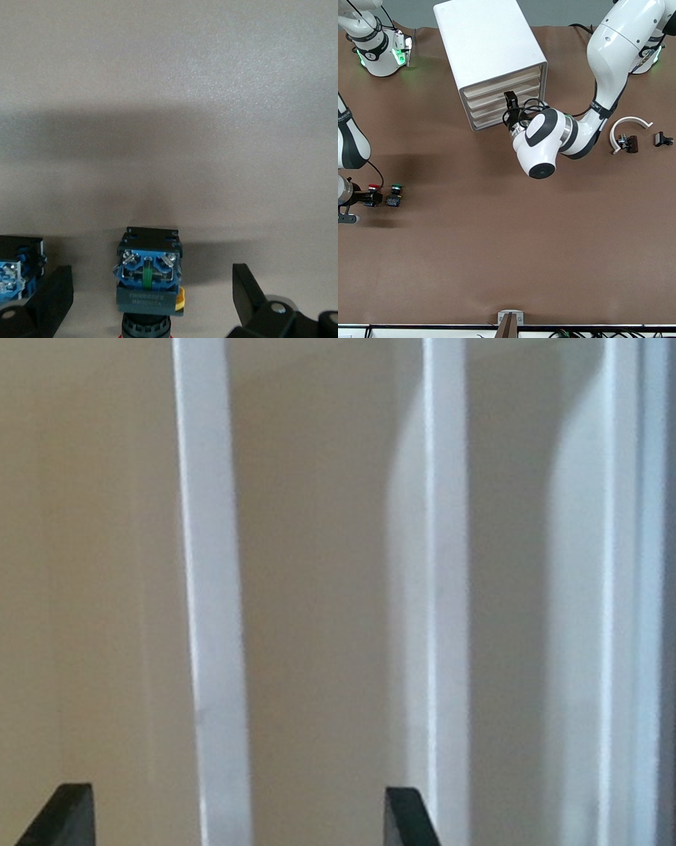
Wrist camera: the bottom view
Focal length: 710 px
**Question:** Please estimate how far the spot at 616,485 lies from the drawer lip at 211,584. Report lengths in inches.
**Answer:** 5.3 in.

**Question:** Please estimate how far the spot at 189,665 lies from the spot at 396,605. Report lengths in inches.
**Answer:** 2.7 in.

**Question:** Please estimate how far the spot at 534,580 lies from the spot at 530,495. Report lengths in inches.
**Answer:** 1.2 in.

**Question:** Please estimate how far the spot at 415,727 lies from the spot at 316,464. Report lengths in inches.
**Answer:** 3.7 in.

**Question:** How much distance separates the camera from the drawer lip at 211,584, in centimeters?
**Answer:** 15.7 cm.

